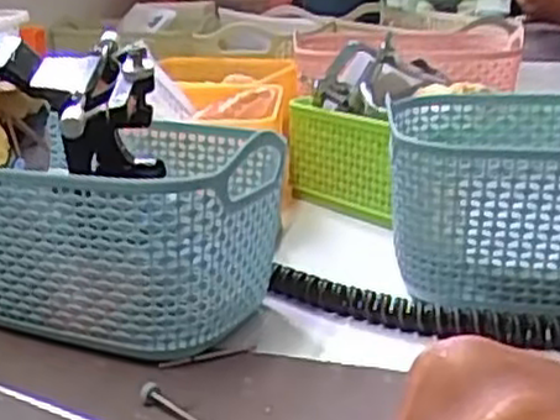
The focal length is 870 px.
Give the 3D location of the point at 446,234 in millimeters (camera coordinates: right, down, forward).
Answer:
(73, 11, 417)

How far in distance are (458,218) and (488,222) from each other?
0.042ft

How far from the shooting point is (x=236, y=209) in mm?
366

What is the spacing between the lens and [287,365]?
0.374 m

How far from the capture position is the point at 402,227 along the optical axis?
0.437m

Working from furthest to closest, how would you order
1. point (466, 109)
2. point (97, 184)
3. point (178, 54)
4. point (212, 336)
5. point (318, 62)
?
point (178, 54) → point (318, 62) → point (466, 109) → point (212, 336) → point (97, 184)

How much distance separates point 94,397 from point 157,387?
0.106ft

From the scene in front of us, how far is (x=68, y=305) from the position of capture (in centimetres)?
36.7

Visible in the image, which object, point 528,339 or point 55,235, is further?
point 528,339

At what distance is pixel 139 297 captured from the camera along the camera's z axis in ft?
1.159

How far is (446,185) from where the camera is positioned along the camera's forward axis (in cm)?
40.9

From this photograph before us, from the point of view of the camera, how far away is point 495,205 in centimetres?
40.8

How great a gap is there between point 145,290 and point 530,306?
0.182 metres

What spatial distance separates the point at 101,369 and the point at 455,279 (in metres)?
0.169

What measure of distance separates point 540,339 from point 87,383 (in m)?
0.197

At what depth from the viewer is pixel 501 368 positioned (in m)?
0.179

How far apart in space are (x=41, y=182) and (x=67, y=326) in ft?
0.221

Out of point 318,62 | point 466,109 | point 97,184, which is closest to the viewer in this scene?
point 97,184

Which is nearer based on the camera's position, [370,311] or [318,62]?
[370,311]

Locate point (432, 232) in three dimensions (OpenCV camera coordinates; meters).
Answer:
(0.068, 0.011, 0.421)

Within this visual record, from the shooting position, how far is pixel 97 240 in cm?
34.9

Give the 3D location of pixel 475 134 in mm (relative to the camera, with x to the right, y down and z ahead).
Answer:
(104, -42, 510)

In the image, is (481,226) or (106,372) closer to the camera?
(106,372)
